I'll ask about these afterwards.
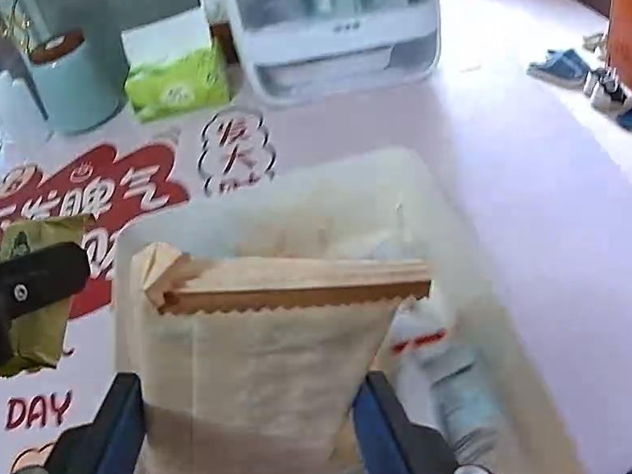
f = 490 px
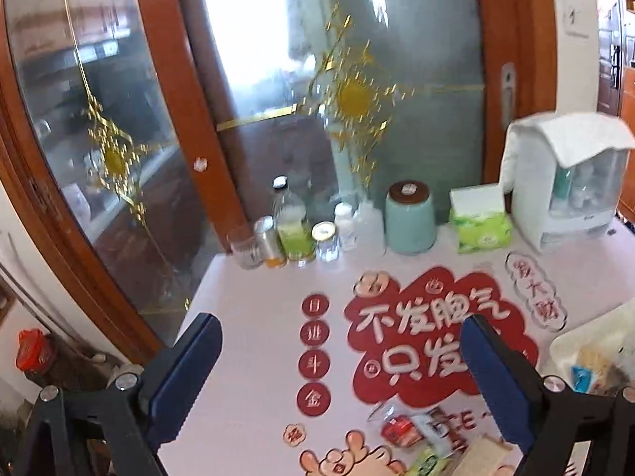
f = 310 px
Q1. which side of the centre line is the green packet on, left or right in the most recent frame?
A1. right

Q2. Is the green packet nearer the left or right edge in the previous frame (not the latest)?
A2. left

